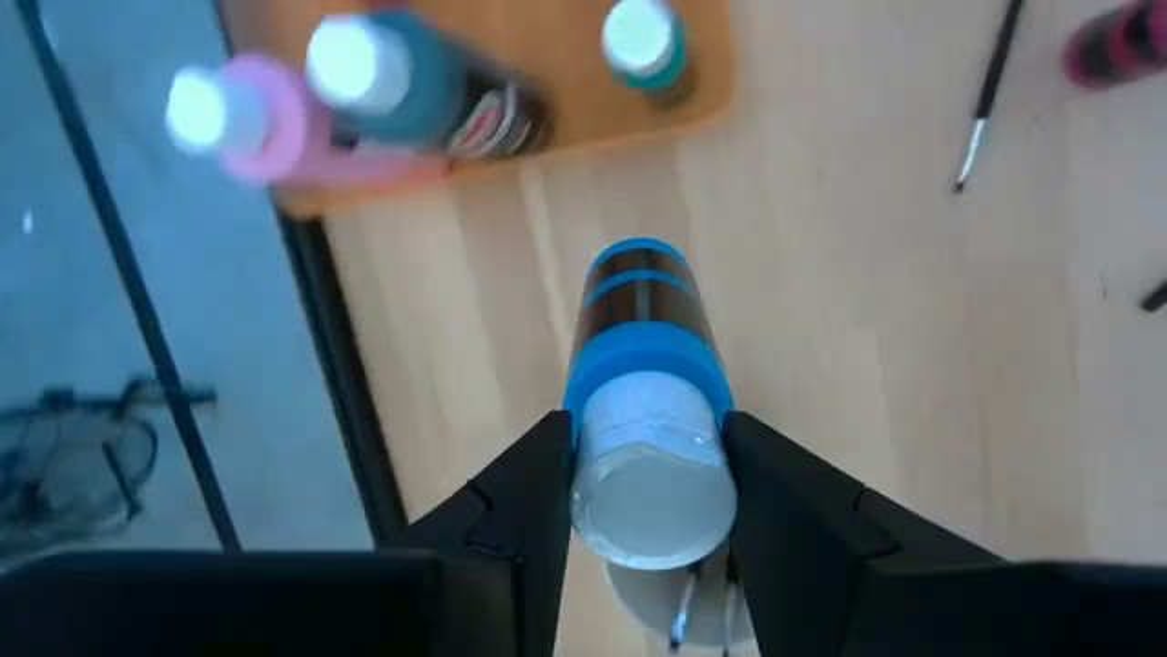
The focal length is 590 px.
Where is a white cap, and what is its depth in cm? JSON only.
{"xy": [358, 53], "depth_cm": 19.5}
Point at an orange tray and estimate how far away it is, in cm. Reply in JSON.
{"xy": [537, 35], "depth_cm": 33.7}
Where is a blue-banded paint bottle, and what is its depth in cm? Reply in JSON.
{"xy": [646, 46], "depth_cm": 23.1}
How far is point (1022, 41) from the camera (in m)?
0.283
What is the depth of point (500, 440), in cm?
40.5
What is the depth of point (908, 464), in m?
0.342
